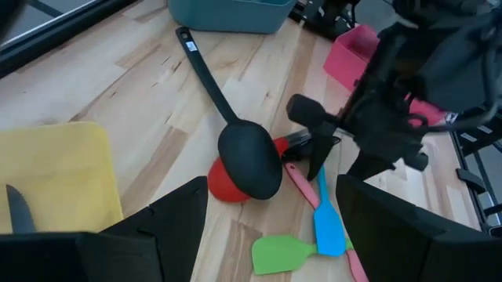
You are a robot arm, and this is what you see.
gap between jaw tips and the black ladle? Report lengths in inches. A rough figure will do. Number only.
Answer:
7
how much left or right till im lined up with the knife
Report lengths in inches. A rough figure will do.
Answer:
left by 8
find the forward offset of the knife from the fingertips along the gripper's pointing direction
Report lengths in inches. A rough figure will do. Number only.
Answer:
3
